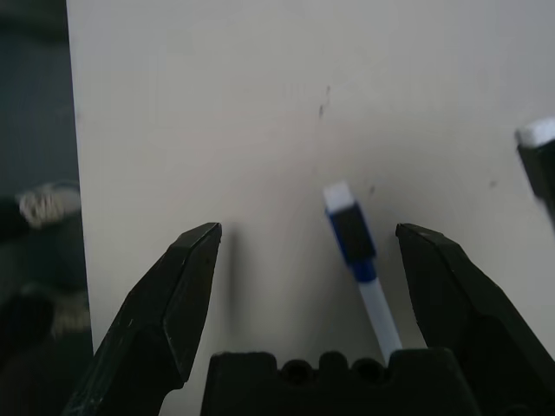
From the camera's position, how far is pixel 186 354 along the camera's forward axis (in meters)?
0.088

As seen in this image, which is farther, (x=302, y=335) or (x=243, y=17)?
(x=302, y=335)

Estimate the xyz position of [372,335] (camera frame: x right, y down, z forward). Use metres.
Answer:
(0.042, 0.054, 0.145)

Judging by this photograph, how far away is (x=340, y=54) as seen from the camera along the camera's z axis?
12.5cm

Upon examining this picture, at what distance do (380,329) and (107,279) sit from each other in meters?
0.115

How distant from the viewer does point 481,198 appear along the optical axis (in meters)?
0.134

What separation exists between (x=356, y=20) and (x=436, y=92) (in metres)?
0.040

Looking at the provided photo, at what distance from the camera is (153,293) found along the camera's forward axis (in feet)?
0.270

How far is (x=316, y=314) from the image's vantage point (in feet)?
0.469

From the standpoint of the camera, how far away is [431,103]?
12.8 centimetres

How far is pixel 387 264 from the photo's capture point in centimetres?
13.9

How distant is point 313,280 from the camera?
0.140 metres

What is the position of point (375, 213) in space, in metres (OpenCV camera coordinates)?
(0.041, 0.002, 0.135)

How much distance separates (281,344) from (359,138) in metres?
0.091

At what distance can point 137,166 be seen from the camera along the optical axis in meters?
0.132

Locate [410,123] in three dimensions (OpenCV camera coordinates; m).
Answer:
(0.052, -0.032, 0.129)

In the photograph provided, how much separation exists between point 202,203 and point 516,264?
0.130 m

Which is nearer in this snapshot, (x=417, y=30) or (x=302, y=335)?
(x=417, y=30)

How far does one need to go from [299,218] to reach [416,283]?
4.9 centimetres

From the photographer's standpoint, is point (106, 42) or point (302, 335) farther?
point (302, 335)

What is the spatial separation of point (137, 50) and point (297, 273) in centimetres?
10.4
